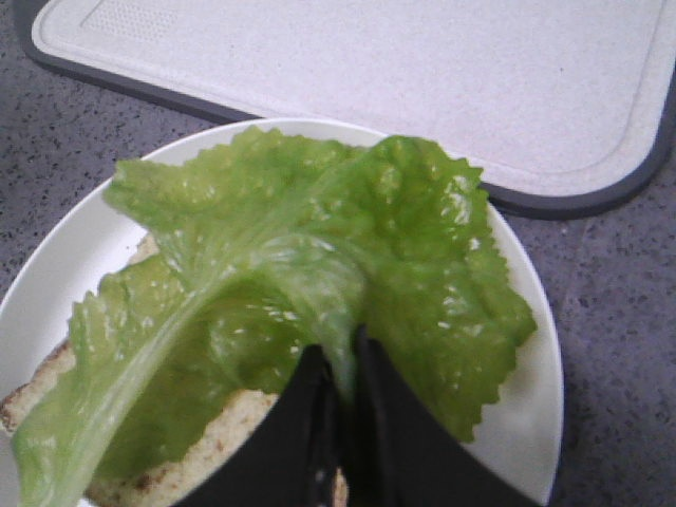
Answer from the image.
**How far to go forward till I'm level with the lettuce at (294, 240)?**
22 mm

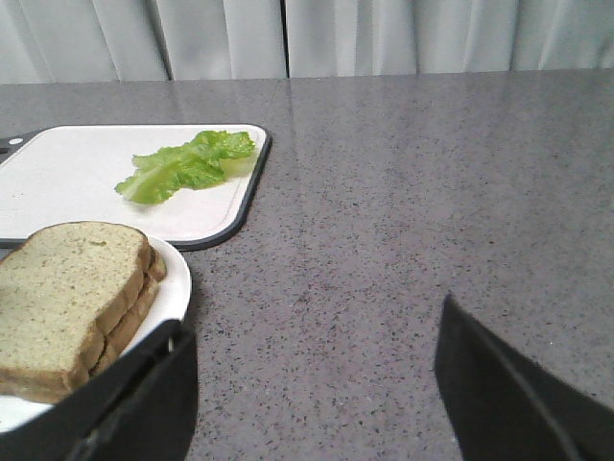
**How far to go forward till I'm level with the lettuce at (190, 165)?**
379 mm

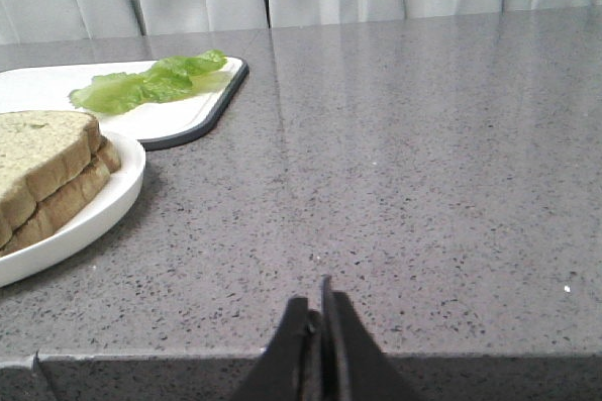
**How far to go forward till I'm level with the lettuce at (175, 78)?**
373 mm

